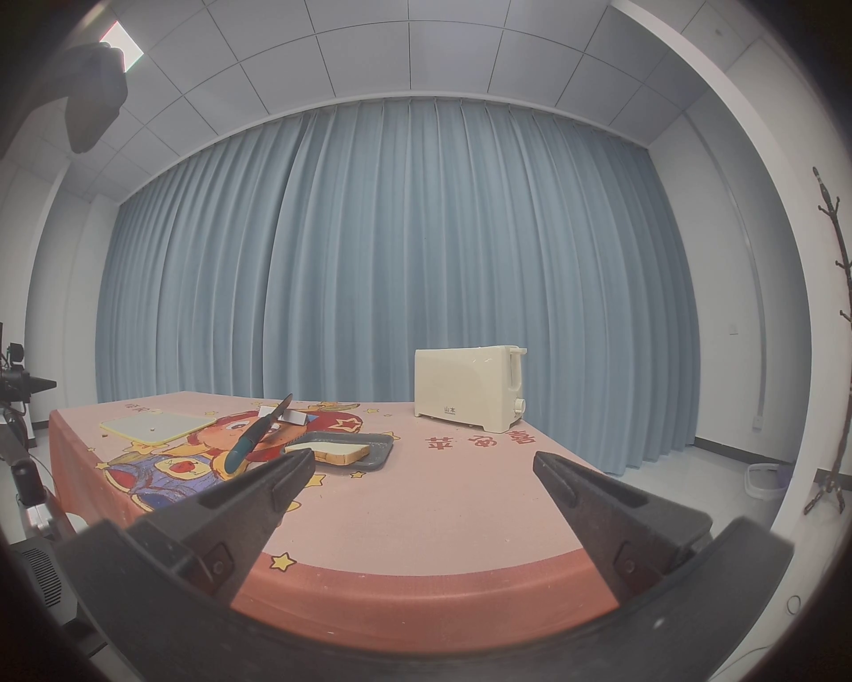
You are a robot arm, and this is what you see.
Q1. check: width of the cream toaster at (471, 387) < 100 mm? (Y/N)
A1. N

Q2. I need the length of the cream toaster at (471, 387). Give it in mm.
A2. 234 mm

Q3. Of the cream toaster at (471, 387) and the small grey tray at (380, 444), which has the smaller depth?
A3. the small grey tray

Q4. From the small grey tray at (380, 444), how far is the cream toaster at (471, 387), in mm?
A4. 196 mm

